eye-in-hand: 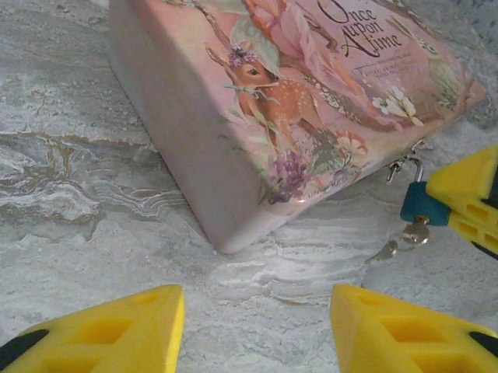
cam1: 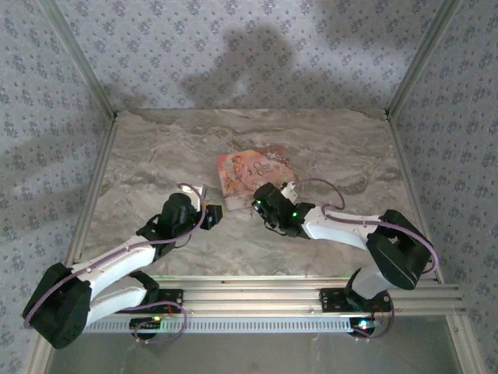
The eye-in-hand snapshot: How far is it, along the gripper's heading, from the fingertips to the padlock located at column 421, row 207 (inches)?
3.3
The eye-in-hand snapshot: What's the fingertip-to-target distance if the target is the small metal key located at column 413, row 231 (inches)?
4.9
